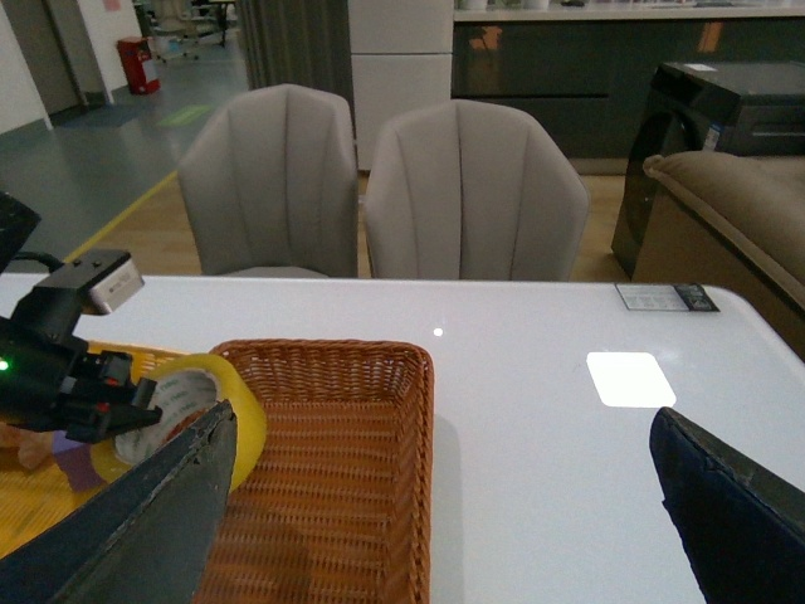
Aiming the tool tip at the basket at x=340, y=478 without moving forward requires 3 inches left and 12 inches down.
The distance from the camera to the basket at x=340, y=478 is 19 inches.
